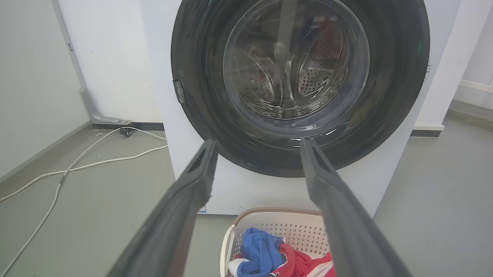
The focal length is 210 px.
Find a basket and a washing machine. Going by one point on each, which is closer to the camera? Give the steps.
Basket: at (296, 224), depth ~ 55.6 cm
Washing machine: at (289, 63), depth ~ 47.7 cm
Depths: 47.7 < 55.6
Closer to the camera: washing machine
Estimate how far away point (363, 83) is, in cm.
44.7
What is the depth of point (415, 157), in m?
1.008
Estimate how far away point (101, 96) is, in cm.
110.4
